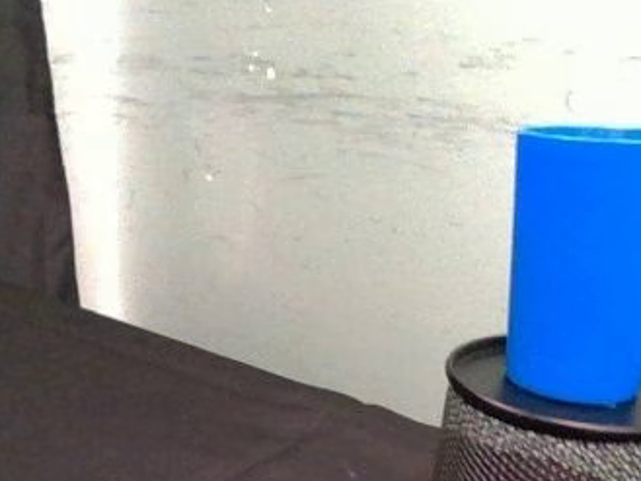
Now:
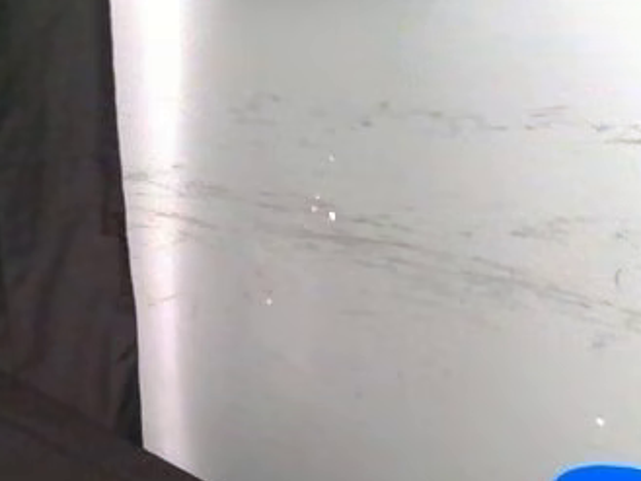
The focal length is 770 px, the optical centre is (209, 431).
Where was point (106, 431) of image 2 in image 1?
[37, 294]
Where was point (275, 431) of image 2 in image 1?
[221, 319]
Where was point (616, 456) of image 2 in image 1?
hidden
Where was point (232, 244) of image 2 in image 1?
[168, 119]
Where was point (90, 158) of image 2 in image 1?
[11, 24]
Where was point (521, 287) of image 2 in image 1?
[468, 124]
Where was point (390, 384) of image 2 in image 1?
[337, 250]
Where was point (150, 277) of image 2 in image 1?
[84, 168]
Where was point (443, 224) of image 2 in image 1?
[386, 67]
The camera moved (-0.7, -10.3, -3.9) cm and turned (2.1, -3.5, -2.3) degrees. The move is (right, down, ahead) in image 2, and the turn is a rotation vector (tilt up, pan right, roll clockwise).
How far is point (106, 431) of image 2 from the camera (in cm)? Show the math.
Same point in image 1: (37, 294)
Lens distortion: small
With the camera's turn undone = (37, 294) rotated by (-2.1, 3.5, 2.3) degrees = (92, 319)
Shift in y = 319 - 431 = -112 px
Pixels from centre = 319 - 431 = -112 px
Depth = (focal length * move down - pixels from centre * move ahead) / shift = (770 * (-10.3) - (-112) * (-3.9)) / (-112) = (-7931 - 436.8) / (-112) = -8367.8 / (-112) = 74.7 cm
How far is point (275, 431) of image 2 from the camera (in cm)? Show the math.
Same point in image 1: (221, 319)
Lens distortion: small
With the camera's turn undone = (221, 319) rotated by (-2.1, 3.5, 2.3) degrees = (272, 349)
Shift in y = 349 - 431 = -82 px
Pixels from centre = 349 - 431 = -82 px
Depth = (focal length * move down - pixels from centre * move ahead) / shift = (770 * (-10.3) - (-82) * (-3.9)) / (-82) = (-7931 - 319.8) / (-82) = -8250.8 / (-82) = 100.6 cm
